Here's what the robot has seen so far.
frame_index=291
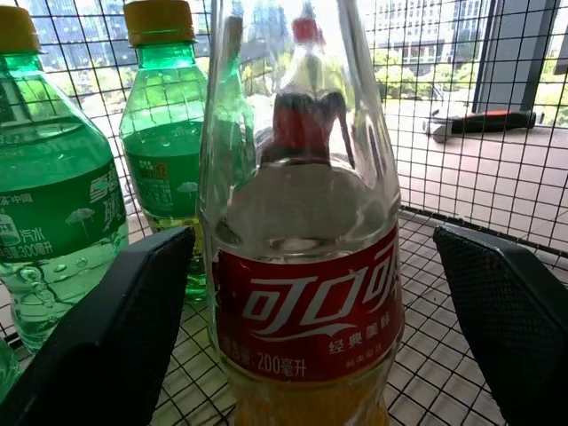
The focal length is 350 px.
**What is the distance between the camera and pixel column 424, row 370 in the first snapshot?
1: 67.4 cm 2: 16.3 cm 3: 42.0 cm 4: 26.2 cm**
2

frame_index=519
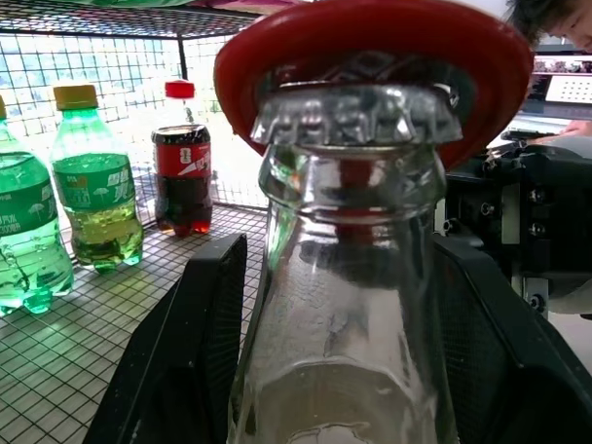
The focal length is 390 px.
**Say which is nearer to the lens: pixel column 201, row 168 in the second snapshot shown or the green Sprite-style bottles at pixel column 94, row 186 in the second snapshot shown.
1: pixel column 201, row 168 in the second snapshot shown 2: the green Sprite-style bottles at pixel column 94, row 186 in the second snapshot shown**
2

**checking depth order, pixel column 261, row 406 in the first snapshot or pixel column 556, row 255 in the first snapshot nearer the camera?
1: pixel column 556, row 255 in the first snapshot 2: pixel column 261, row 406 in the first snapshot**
2

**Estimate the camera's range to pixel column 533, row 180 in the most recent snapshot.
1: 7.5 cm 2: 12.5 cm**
2

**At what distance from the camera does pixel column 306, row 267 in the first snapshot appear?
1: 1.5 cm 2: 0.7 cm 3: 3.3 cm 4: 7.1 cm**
4

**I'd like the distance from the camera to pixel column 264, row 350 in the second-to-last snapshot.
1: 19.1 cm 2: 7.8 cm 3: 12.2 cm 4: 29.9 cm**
2

